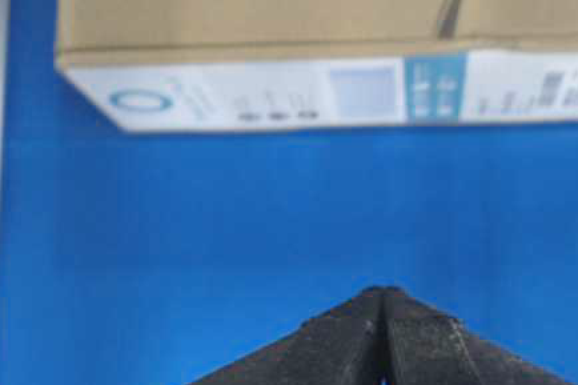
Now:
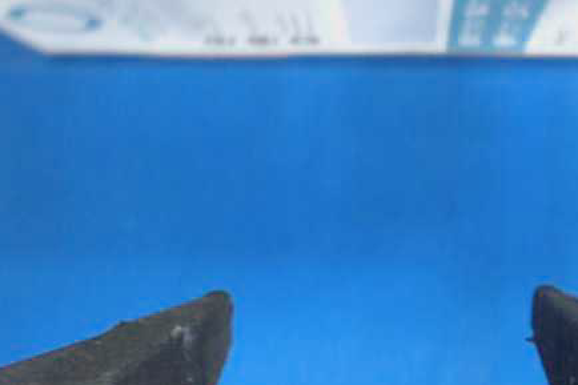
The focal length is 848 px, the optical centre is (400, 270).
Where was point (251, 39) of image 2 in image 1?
[270, 115]
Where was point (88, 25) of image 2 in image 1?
[163, 106]
